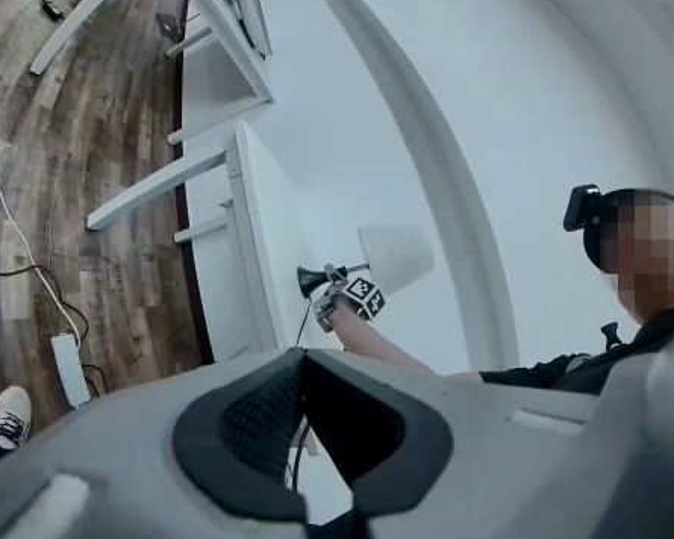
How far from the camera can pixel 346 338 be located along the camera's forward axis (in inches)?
19.83

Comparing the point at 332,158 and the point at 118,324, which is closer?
the point at 118,324

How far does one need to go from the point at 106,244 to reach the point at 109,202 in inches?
8.68

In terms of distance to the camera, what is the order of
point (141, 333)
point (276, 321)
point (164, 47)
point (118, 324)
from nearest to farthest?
point (276, 321)
point (118, 324)
point (141, 333)
point (164, 47)

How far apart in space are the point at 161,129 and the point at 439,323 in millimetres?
1824

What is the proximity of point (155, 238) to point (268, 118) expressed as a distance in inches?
34.09

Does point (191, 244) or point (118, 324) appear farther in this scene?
point (191, 244)

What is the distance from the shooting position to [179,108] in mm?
1064

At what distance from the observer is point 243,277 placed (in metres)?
0.473

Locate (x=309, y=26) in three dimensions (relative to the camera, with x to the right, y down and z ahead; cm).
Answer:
(-11.1, -156.7, 99.6)

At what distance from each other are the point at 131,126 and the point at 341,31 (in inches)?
54.27

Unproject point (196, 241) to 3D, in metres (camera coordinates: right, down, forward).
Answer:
(-0.735, -0.133, 1.056)

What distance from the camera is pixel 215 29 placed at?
0.500m

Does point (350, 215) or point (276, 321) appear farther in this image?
point (350, 215)

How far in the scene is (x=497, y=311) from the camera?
2.949 feet

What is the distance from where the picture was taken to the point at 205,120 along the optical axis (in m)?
1.035

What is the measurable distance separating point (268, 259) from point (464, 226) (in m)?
0.889

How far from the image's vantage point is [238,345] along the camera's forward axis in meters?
1.026

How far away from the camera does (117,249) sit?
675mm

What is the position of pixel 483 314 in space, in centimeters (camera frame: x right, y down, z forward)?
(64.4, 20.7, 95.4)

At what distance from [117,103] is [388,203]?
1461mm

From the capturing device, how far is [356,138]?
99.7cm

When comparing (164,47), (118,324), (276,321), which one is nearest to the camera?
(276,321)
